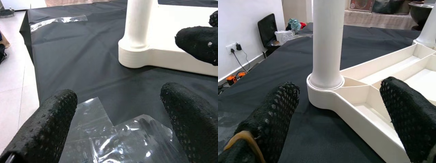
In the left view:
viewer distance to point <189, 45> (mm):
125
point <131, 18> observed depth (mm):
199
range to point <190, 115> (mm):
69
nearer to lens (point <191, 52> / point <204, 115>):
point <204, 115>
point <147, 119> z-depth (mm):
155
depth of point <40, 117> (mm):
63
